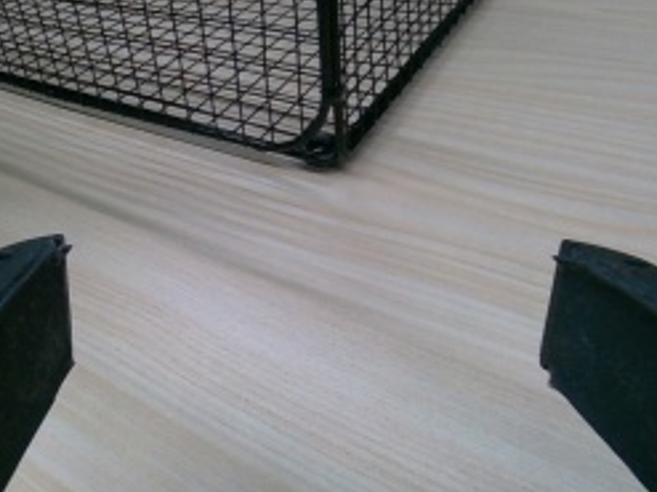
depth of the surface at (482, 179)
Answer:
The camera is 219 mm from the surface at (482, 179).
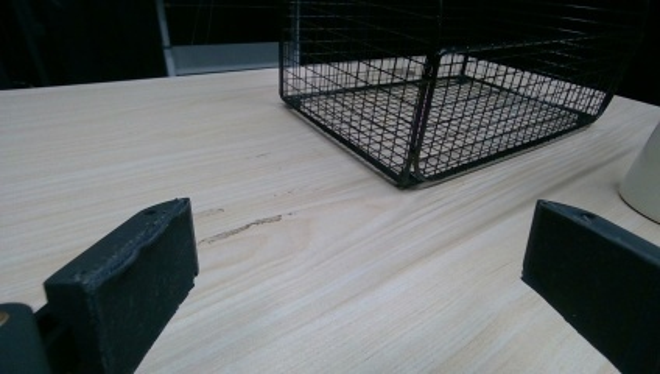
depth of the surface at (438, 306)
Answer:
The camera is 169 mm from the surface at (438, 306).
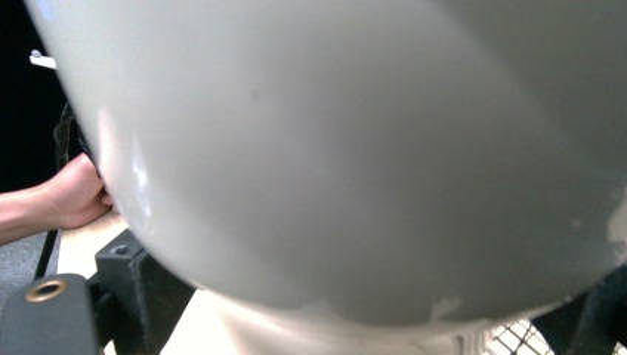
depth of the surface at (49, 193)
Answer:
The camera is 324 mm from the surface at (49, 193).
